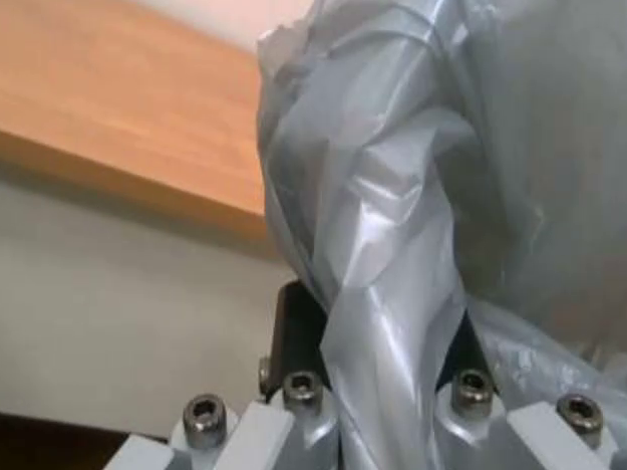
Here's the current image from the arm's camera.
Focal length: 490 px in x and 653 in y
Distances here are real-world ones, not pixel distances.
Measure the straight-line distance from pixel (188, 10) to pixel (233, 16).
Close to 5.0 centimetres.
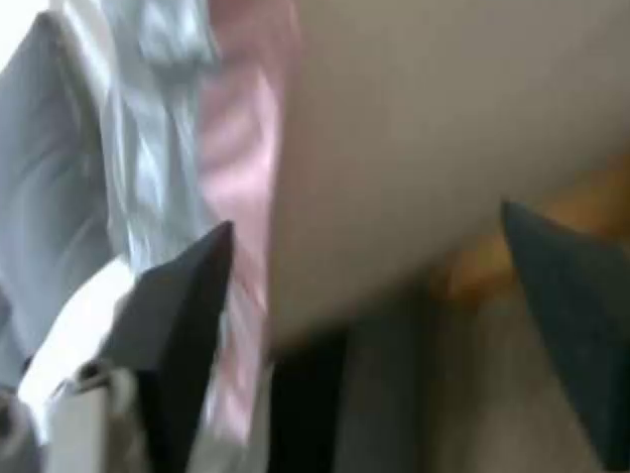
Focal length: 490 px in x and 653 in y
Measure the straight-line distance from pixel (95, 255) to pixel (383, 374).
Close to 45.1 centimetres.
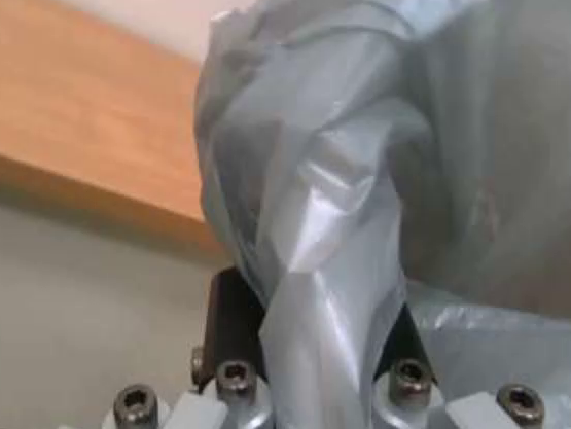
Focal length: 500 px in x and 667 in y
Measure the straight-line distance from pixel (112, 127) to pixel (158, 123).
Close to 5.0 centimetres.
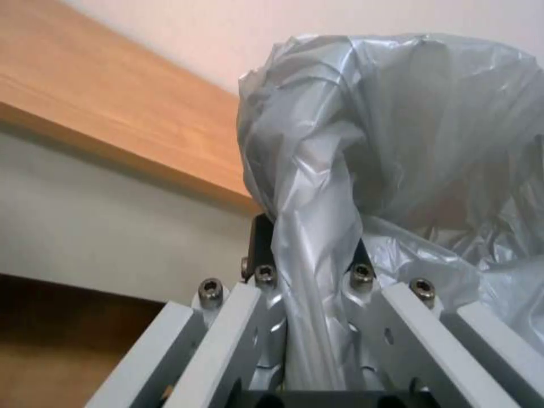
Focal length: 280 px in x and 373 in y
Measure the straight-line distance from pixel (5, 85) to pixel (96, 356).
Close to 41.4 centimetres.
